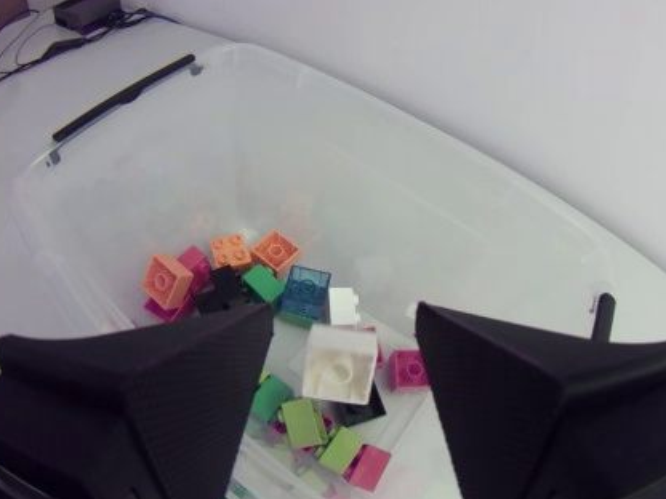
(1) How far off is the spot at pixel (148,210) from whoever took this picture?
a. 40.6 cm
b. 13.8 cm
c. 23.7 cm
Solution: c.
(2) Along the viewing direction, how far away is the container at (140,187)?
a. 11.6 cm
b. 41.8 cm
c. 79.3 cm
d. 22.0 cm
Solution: d.
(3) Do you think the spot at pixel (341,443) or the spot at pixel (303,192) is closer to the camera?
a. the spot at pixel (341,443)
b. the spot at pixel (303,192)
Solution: a.
